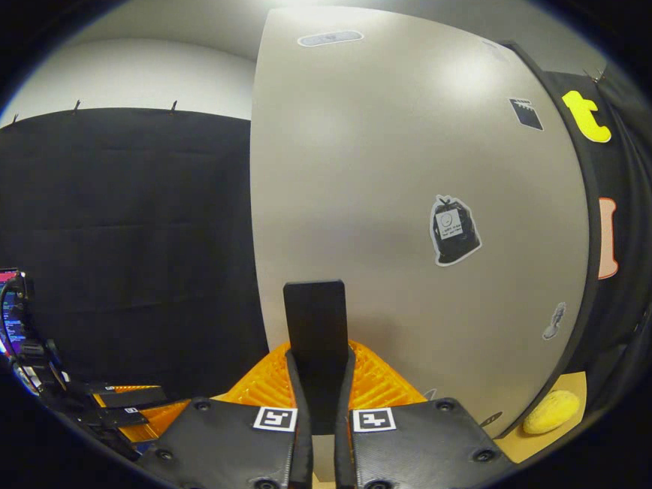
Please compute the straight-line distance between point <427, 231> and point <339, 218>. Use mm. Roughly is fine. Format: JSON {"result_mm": 51}
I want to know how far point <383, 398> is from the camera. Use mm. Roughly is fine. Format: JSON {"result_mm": 73}
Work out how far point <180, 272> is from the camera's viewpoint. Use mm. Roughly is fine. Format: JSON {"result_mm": 762}
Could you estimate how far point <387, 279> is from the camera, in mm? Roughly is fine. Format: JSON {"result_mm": 133}
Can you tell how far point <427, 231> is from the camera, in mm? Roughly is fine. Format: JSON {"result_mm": 129}
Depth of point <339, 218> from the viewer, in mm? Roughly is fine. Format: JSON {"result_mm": 134}
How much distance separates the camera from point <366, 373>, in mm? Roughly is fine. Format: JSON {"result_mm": 92}
